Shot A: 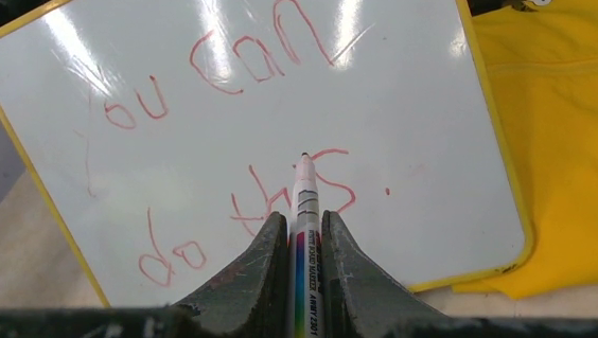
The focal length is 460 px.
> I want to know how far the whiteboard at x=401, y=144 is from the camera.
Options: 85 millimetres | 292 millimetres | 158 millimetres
292 millimetres
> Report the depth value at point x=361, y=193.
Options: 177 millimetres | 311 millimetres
311 millimetres
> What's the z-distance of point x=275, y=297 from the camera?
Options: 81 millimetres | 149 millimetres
81 millimetres
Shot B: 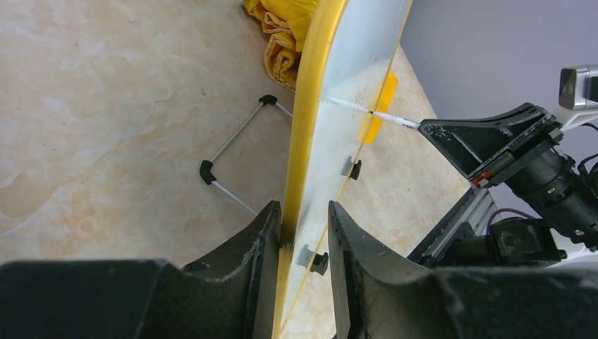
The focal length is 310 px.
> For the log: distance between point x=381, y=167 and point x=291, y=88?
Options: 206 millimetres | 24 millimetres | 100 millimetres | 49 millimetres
206 millimetres
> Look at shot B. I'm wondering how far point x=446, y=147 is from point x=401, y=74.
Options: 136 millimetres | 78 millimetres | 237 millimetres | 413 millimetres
413 millimetres
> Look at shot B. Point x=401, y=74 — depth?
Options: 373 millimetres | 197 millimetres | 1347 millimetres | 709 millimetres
709 millimetres
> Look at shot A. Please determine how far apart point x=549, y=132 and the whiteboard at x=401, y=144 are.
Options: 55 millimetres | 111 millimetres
111 millimetres
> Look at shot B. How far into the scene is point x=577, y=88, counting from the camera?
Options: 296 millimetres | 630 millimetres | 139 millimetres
296 millimetres
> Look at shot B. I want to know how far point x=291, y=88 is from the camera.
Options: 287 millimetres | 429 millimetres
429 millimetres
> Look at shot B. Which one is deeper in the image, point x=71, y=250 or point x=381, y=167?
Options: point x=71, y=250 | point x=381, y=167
point x=381, y=167
